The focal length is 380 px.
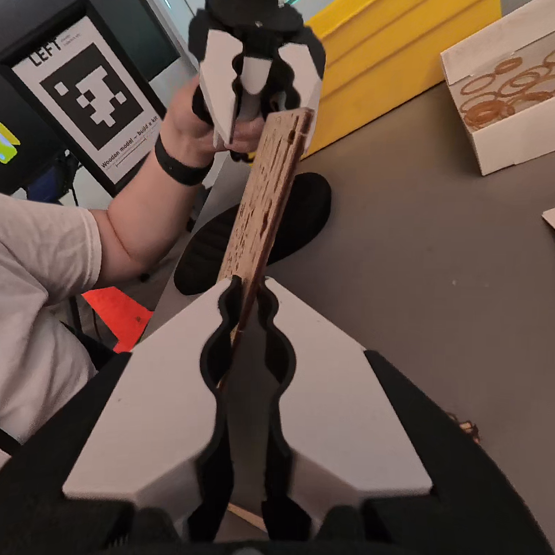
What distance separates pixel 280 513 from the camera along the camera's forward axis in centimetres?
17.0

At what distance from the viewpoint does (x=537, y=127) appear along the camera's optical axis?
25.2cm

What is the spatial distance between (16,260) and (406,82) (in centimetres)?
45.7

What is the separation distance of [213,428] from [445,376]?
145 millimetres

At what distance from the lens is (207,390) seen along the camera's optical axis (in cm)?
8.1

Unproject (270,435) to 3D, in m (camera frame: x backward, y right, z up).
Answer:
(-0.074, -0.002, -0.033)

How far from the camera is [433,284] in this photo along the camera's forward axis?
9.02 inches

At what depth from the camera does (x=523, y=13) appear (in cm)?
36.7

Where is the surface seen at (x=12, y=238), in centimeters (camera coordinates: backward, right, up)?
(-39.0, -28.5, 4.0)

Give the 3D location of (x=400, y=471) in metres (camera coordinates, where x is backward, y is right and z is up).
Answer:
(-0.065, 0.022, -0.035)

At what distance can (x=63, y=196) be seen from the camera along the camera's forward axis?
5.493 ft

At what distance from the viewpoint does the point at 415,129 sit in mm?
387

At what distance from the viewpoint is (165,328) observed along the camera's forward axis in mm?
101

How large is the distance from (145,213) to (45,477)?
422 millimetres

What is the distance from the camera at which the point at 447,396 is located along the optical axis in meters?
0.175
